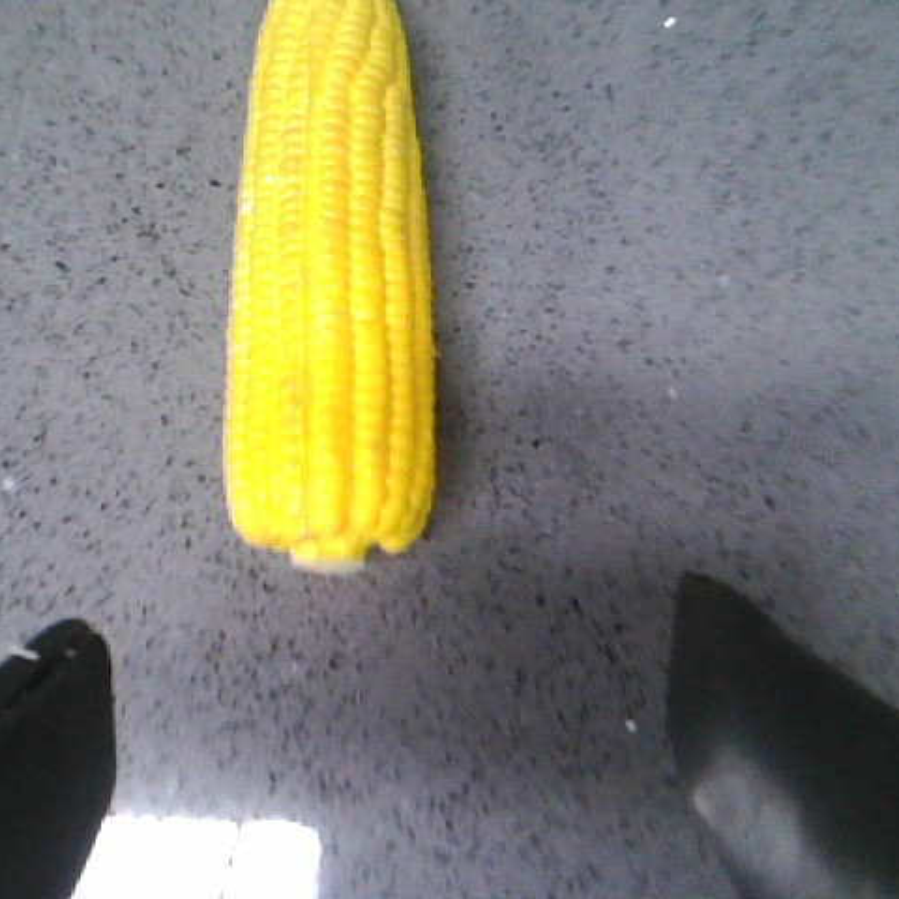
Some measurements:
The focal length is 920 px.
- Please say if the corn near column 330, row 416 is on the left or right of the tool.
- left
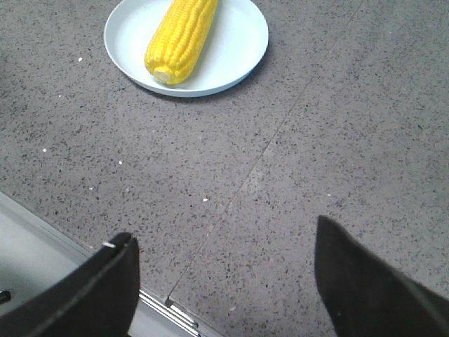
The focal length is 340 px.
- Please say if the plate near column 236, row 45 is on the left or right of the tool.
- right
